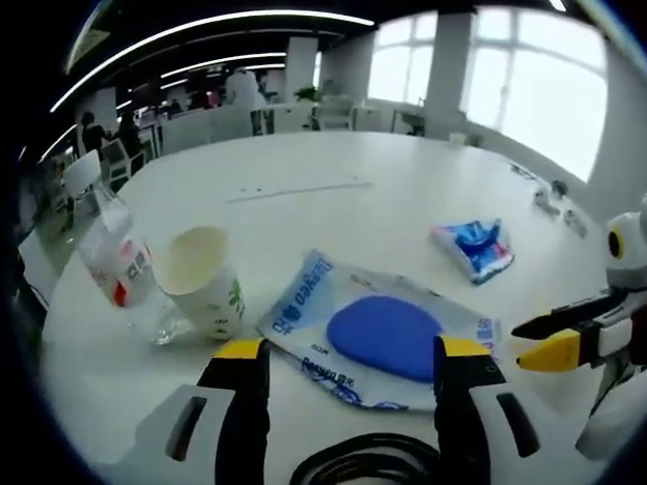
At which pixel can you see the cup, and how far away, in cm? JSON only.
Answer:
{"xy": [203, 279], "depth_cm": 13.5}

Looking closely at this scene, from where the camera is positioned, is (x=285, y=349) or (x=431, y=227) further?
(x=431, y=227)

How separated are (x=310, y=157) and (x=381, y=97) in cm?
382.6

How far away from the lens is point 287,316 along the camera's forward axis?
0.180 metres

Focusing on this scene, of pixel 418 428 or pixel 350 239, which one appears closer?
pixel 418 428

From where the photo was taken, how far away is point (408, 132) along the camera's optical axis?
8.529ft

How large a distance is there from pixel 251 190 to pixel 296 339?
1.043 ft

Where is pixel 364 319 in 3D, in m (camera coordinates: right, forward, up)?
(0.035, 0.181, -0.067)

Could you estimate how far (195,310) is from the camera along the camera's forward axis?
131 millimetres

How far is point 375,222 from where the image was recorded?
12.77 inches

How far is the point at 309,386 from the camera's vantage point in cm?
14.5

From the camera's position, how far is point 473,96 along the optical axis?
66.72 inches

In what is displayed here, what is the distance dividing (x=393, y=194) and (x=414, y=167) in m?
0.228

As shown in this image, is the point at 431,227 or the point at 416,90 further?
the point at 416,90

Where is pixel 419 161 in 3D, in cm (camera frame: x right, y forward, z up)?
(30.2, 62.4, 26.4)

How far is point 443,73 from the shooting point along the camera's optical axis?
191.8 centimetres

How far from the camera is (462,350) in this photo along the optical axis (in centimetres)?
7.6

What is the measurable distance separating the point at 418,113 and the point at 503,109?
4.351ft
